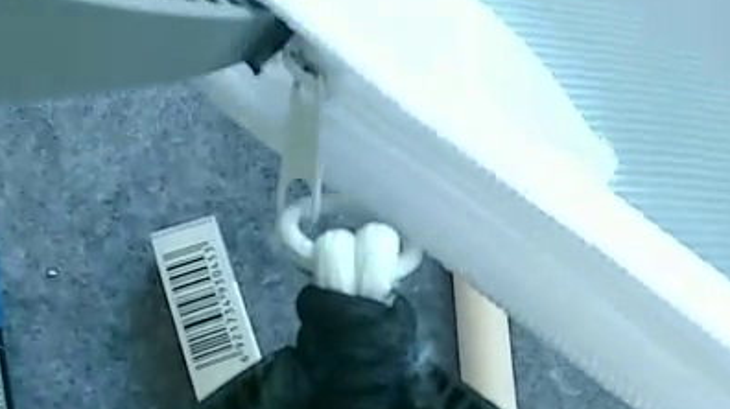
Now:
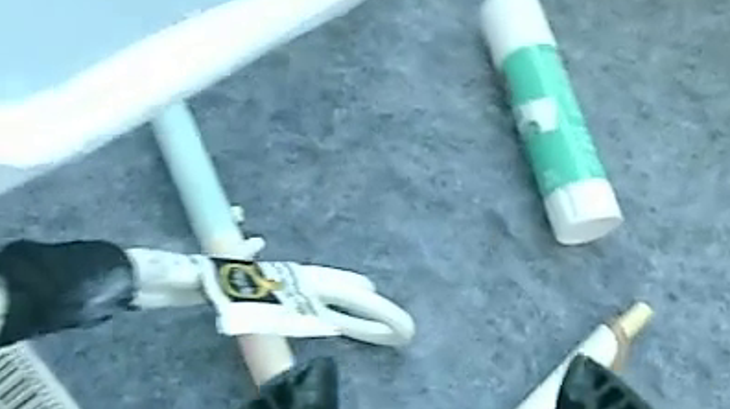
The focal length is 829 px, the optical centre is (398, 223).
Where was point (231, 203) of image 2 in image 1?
hidden
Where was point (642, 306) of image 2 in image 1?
out of view
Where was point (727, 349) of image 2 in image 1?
out of view
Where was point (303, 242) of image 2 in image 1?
hidden
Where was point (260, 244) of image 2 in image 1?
hidden
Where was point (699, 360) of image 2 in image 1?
out of view
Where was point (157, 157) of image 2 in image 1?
hidden
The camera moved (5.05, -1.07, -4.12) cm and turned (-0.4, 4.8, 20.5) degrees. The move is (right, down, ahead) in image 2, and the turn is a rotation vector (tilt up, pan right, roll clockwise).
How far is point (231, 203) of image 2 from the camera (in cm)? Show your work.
Match in image 1: hidden, so can't triangulate
Estimated depth ≈ 25.9 cm
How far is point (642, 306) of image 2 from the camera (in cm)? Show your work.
Match in image 1: out of view, so can't triangulate
Estimated depth ≈ 24.2 cm
